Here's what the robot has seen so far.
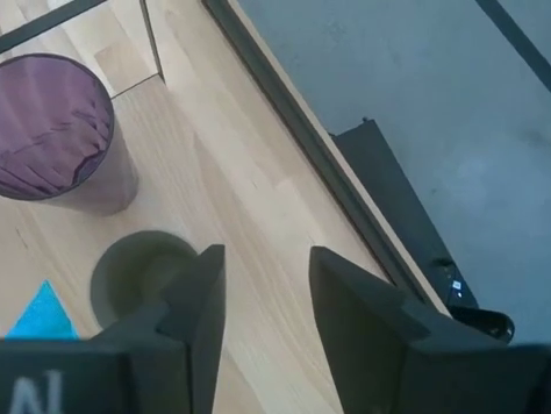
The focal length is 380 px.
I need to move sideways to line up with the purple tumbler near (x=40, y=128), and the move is 14.6 centimetres left.
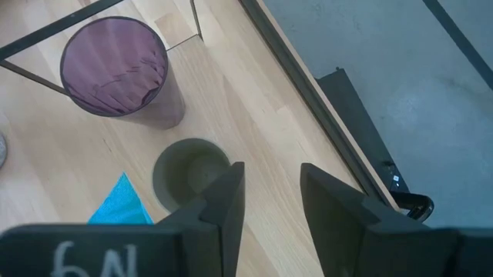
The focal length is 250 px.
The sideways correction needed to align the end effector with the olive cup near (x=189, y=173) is 9.0 centimetres left.
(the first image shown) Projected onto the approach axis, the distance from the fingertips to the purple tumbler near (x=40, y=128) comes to 18.3 centimetres.
